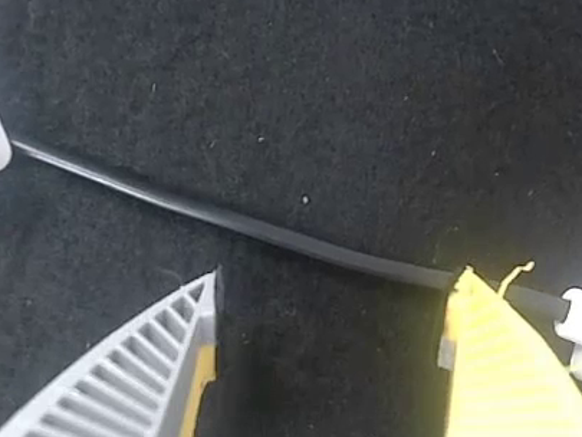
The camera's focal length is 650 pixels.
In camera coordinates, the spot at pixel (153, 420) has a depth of 87mm.
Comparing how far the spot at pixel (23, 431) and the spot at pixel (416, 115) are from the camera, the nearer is the spot at pixel (23, 431).
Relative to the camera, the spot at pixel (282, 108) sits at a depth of 155mm.
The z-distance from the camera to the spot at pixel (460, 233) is 158mm.
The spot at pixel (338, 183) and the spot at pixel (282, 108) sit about 22mm from each other.
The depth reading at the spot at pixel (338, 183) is 155mm.
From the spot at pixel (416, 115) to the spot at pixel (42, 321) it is 98mm.
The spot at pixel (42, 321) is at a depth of 141mm.
